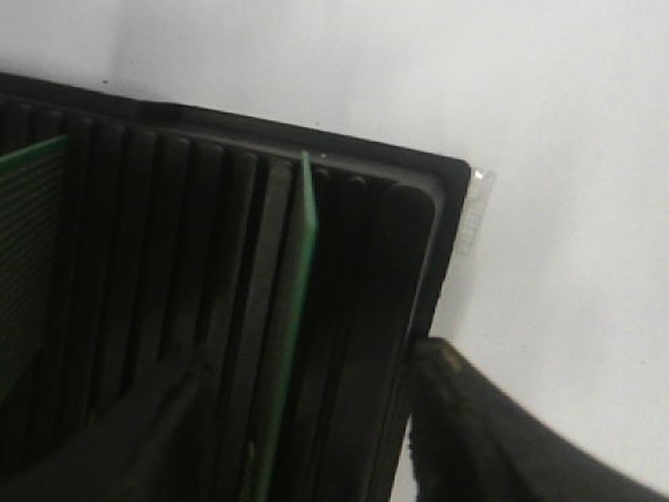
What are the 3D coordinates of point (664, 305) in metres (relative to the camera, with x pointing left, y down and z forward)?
(-0.088, 0.015, 0.183)

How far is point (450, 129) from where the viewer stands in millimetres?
188

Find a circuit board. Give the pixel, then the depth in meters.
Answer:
[289,325], 0.162 meters

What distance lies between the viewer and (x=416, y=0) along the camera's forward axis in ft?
0.612

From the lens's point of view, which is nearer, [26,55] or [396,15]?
[396,15]

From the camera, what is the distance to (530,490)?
7.4 centimetres

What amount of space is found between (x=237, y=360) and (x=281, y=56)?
0.090 metres

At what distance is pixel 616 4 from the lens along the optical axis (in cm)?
17.8

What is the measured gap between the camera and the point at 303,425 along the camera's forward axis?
0.571 ft

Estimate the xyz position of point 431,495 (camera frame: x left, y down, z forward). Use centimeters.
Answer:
(-1.6, 4.0, 10.9)

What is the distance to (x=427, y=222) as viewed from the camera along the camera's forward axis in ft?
0.517

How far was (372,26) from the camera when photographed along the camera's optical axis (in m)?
0.189

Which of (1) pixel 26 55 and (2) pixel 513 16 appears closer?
(2) pixel 513 16

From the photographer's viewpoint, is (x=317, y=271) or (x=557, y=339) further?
(x=557, y=339)

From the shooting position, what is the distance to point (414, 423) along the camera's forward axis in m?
0.123

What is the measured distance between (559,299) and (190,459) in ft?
0.398

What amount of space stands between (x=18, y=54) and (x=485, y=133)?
0.151m

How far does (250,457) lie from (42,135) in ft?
0.341
